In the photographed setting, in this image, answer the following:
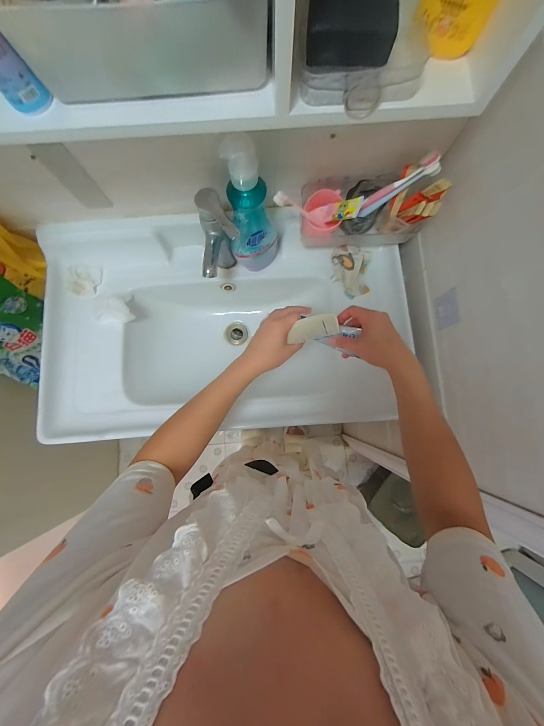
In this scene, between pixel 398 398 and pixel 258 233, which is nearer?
pixel 398 398

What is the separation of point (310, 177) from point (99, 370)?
0.605 meters

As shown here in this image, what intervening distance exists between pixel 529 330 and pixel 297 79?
41.9 centimetres

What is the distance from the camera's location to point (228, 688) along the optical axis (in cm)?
16.3

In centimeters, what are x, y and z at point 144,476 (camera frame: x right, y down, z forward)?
(-16.0, 14.2, 34.7)

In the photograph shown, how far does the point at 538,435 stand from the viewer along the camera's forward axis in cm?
36.3

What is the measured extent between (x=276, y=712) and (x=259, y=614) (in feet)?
0.156

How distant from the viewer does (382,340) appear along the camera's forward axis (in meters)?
0.397

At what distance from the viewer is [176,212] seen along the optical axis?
63.2cm

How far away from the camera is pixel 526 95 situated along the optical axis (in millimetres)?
348

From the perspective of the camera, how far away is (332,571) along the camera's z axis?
0.242 metres

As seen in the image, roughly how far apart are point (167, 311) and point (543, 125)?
28.67 inches

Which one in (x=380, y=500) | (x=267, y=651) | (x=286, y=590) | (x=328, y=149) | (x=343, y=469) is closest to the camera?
(x=267, y=651)

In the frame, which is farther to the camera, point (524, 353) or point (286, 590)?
point (524, 353)

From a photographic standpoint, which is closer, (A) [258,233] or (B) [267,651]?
(B) [267,651]

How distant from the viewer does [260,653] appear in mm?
182

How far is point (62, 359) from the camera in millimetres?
614

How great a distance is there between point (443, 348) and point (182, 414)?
50.0 centimetres

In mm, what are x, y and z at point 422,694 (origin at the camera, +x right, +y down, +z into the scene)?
(94, 206, 172)

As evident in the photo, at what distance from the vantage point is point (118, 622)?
0.586ft

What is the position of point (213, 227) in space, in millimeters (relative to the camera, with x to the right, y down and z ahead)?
(-117, -270, 552)

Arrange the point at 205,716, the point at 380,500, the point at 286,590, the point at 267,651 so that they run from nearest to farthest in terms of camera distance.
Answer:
the point at 205,716
the point at 267,651
the point at 286,590
the point at 380,500

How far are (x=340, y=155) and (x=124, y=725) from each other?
27.99 inches
